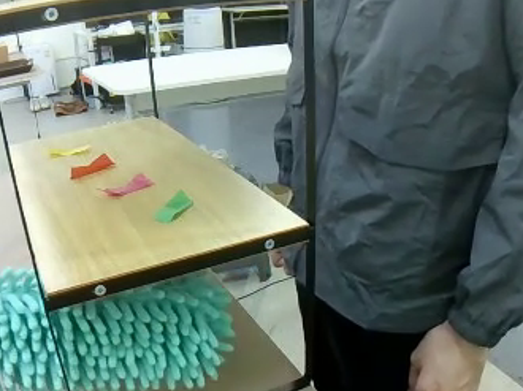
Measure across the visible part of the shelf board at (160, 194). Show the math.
True size ≈ 20.0 cm
Opposite edges: (27, 229), (238, 174)
Apparent size = √((238 − 27)² + (229 − 174)²) = 218 px
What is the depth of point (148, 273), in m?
0.39
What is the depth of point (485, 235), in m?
0.47
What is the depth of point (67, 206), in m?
0.49
